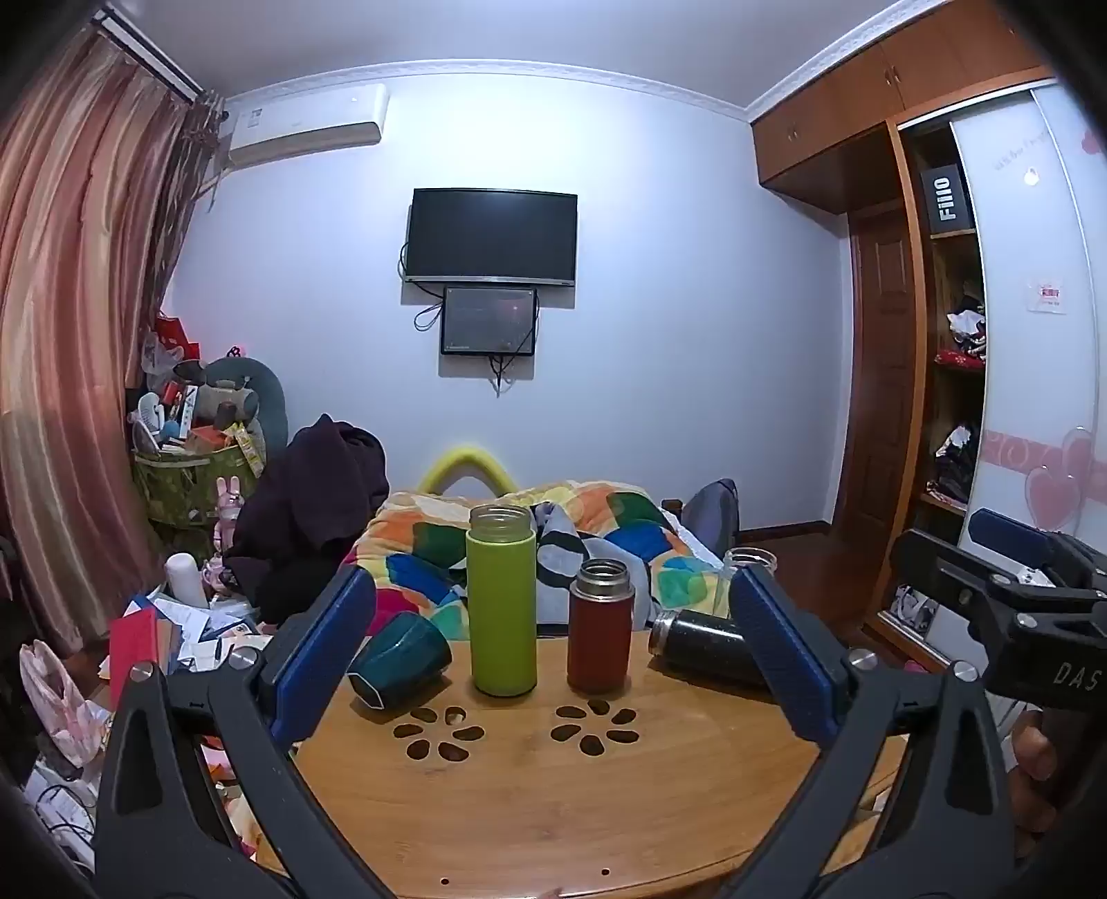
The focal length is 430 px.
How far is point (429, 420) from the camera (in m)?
1.842
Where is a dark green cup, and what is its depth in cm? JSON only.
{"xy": [405, 657], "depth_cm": 32.9}
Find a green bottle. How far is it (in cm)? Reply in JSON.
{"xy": [501, 554], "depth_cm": 34.2}
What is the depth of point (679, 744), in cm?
28.3
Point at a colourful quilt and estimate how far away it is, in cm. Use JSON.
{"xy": [413, 548], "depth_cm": 86.3}
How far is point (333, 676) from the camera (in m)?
0.080
